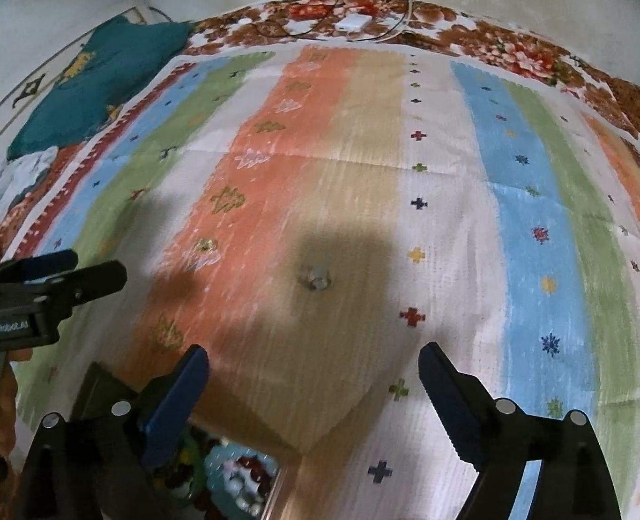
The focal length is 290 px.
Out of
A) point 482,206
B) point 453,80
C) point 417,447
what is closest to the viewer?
point 417,447

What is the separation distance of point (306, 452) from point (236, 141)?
0.355 meters

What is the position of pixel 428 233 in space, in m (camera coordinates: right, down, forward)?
(0.098, -0.025, 0.248)

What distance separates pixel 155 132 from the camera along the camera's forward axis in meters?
0.399

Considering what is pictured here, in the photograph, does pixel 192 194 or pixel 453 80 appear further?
pixel 453 80

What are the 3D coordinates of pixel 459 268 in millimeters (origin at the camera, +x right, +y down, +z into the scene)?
(120, 6, 226)

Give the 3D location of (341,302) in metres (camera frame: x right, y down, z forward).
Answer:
(0.017, 0.033, 0.222)

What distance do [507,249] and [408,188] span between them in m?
0.118

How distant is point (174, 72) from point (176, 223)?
0.590 meters

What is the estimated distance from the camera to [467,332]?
0.195 metres

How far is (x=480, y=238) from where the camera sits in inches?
9.43

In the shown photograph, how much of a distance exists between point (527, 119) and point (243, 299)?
1.693 feet

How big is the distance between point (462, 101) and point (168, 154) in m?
0.461

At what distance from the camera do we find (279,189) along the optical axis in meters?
0.292

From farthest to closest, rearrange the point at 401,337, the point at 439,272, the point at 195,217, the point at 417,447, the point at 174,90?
1. the point at 174,90
2. the point at 195,217
3. the point at 439,272
4. the point at 401,337
5. the point at 417,447

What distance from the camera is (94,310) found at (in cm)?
22.7

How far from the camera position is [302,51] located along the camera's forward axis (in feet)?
1.677

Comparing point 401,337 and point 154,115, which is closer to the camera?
point 401,337

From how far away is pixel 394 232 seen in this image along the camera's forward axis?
252 millimetres

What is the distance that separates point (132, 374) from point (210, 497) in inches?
4.86

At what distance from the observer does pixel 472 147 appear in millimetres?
311

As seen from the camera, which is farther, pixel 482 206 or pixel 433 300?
pixel 482 206

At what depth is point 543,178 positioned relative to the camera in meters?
0.279
